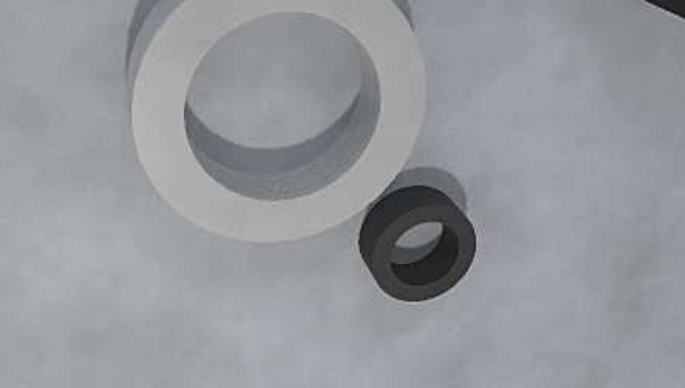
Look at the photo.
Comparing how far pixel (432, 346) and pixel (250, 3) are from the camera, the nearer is pixel (250, 3).
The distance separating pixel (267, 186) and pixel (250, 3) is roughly eighty-one millimetres.
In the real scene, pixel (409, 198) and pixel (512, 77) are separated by sixty-eight millimetres, point to point.
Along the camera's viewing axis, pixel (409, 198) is three hundred eighty-nine millimetres out.
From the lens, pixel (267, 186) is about three hundred sixty-six millimetres away.
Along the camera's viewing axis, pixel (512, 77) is three hundred ninety millimetres out.
